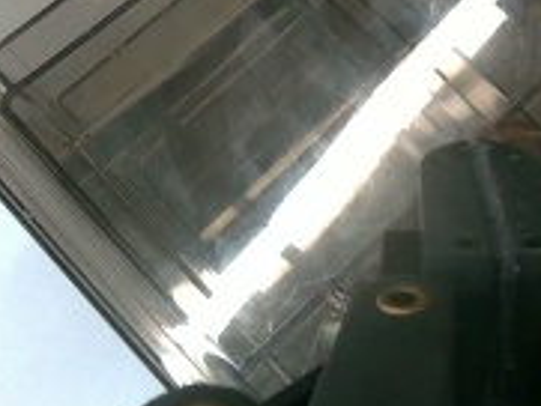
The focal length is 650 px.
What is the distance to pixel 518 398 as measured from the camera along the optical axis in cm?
8.0

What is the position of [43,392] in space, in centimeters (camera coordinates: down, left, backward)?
(5.7, 6.7, -22.0)

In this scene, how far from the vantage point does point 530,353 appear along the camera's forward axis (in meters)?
0.078

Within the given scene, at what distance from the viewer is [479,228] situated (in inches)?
3.34

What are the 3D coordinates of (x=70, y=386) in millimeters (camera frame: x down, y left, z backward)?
(56, 59, -220)

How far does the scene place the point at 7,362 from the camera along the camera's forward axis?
224 millimetres

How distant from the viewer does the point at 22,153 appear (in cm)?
13.2

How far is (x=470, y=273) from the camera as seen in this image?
79 mm

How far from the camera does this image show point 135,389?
21.6 cm

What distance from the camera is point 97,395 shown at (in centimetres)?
21.8

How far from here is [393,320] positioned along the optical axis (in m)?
0.070

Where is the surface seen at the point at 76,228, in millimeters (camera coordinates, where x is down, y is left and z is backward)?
(4, 34, -127)
